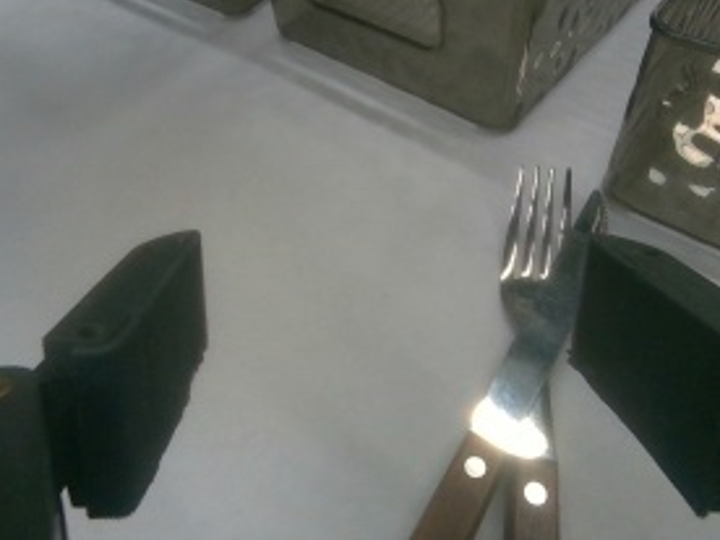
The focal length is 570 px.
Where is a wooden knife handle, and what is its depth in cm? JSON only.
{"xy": [455, 496], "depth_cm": 15.4}
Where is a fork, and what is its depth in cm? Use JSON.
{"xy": [533, 238], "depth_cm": 21.6}
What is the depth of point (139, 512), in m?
0.171
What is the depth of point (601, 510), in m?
0.158
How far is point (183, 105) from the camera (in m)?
0.293
